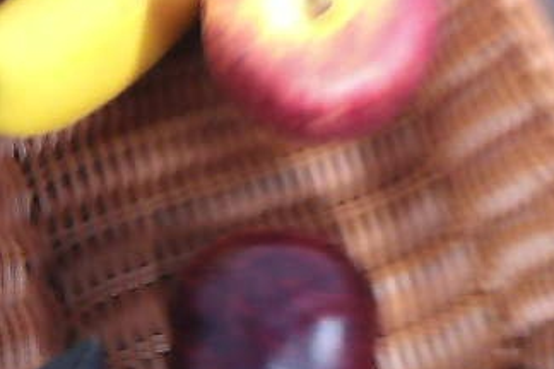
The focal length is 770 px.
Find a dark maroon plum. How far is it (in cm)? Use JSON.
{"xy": [271, 308], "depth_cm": 19.2}
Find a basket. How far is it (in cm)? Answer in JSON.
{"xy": [500, 222], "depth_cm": 25.1}
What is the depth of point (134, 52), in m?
0.233
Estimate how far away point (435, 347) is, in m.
0.259
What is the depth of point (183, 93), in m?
0.270
